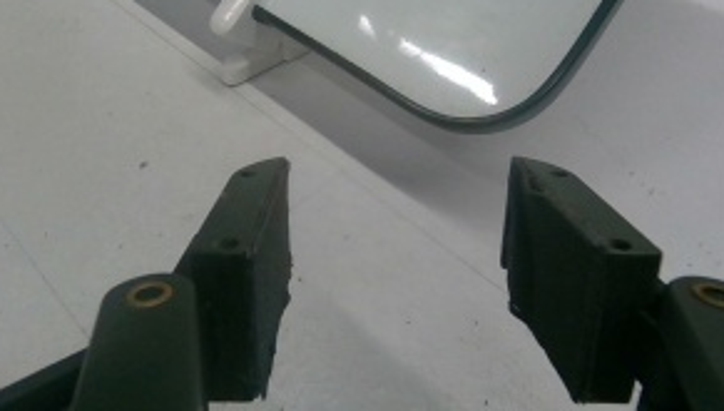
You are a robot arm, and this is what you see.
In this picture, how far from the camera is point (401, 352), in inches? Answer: 5.9
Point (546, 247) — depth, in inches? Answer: 3.5
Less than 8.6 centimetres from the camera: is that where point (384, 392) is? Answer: no
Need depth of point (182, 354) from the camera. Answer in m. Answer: 0.059
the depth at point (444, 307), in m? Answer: 0.159
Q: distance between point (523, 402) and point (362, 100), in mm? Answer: 123
